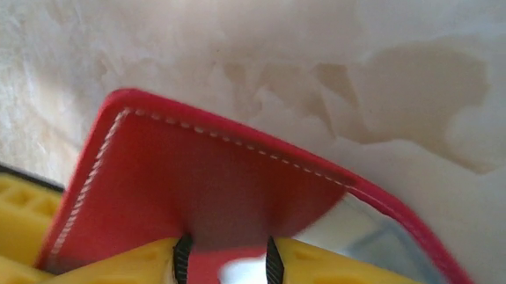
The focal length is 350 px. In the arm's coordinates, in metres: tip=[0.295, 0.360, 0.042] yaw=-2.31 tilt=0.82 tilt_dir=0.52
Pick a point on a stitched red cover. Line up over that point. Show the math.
Stitched red cover: at (198, 181)
Spot straight below the gripper: (239, 246)
Gap right in the picture ≈ -0.001 m
Gap up in the picture ≈ 0.023 m
Picture right, in the arm's axes = (cos(yaw), sin(yaw)) = (cos(-2.31), sin(-2.31)) = (-0.674, -0.739)
Picture up, in the arm's axes = (-sin(yaw), cos(yaw)) = (0.739, -0.674)
Move = gap right * picture right + gap up * picture up = -0.001 * (-0.674, -0.739) + 0.023 * (0.739, -0.674) = (0.018, -0.015) m
Goal = tip + move = (0.295, 0.360) + (0.018, -0.015) = (0.313, 0.345) m
Distance to move = sqrt(0.018^2 + (-0.015)^2) = 0.023 m
Lined up already (within 0.02 m)? 0.023 >= 0.02, so no
